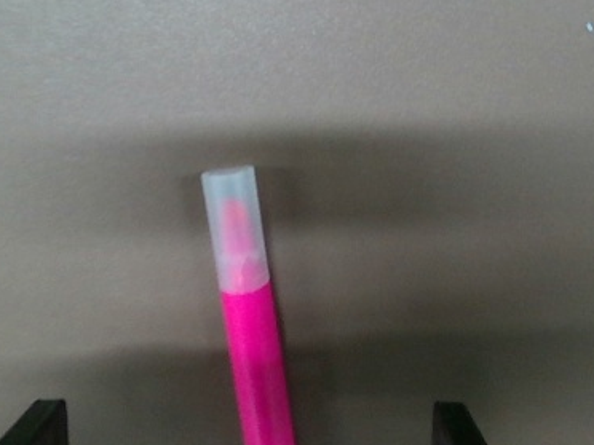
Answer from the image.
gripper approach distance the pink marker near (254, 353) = 2.7 centimetres
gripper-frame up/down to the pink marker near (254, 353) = 0.7 centimetres up
